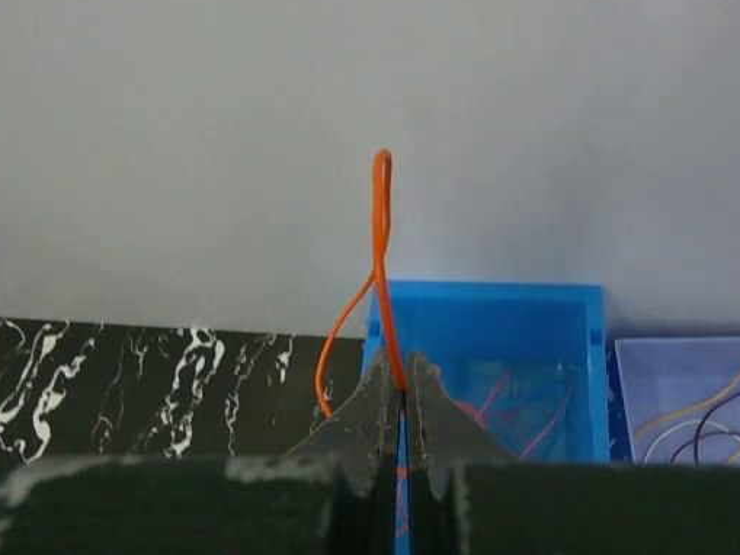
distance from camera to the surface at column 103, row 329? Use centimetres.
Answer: It's roughly 56.0 cm from the lens.
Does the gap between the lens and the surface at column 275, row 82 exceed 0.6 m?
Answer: no
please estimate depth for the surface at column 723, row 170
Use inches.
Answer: Its depth is about 9.9 in.
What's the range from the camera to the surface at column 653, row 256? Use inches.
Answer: Roughly 12.7 in.
